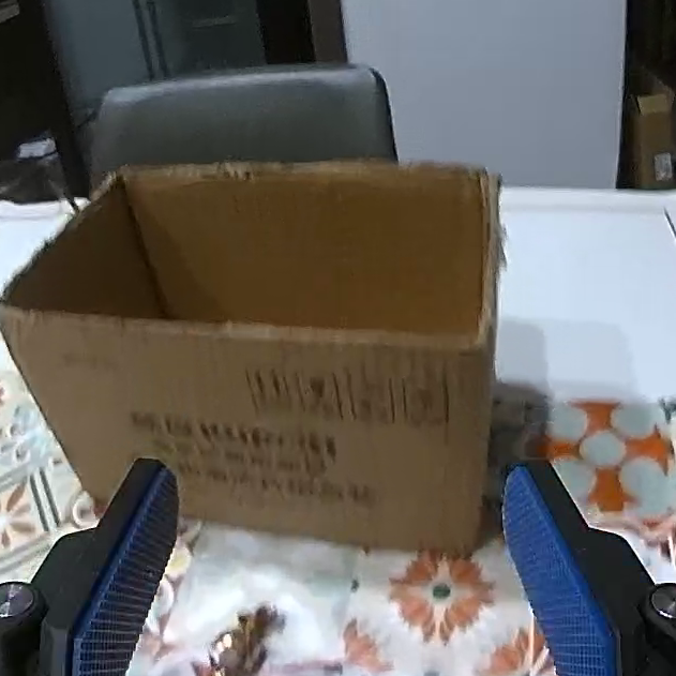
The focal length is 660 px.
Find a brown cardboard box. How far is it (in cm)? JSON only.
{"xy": [286, 334], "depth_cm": 24.7}
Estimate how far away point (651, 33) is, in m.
3.079
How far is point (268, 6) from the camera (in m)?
1.394
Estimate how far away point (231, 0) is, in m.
1.424
